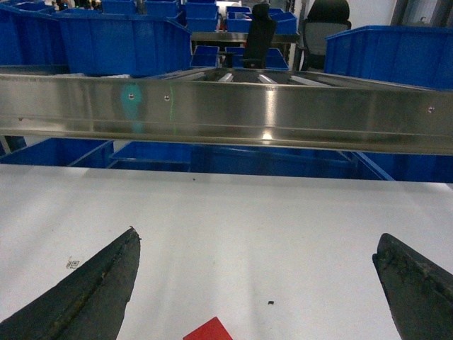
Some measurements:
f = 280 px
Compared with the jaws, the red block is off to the left.
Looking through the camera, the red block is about 23.4 cm away.
